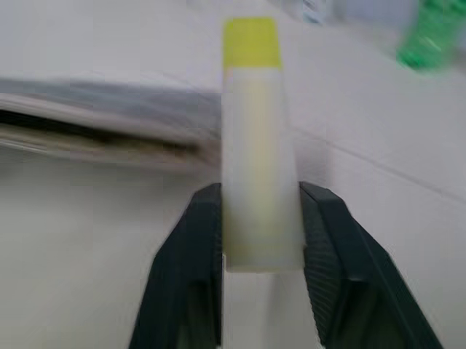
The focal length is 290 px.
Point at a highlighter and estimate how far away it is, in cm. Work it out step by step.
Location: (256, 145)
Opposite edges: (222, 145), (292, 143)
Span in the image = sqrt((292 - 222)**2 + (145 - 143)**2) = 70 px
Actual span ~ 2.3 cm
Distance from the camera = focal length * actual span / span in the image = 290 * 2.3 / 70 = 9.5 cm
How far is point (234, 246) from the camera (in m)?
0.080
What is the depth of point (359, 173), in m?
0.214
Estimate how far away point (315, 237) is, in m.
0.071
